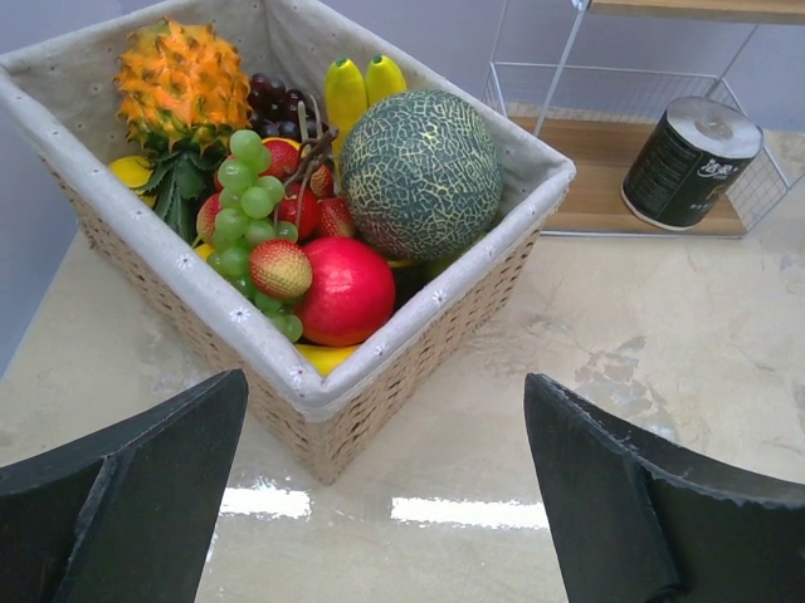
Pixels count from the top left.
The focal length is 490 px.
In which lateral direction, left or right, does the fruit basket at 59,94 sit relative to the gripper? left
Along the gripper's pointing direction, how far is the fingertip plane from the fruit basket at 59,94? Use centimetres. about 28.7 cm
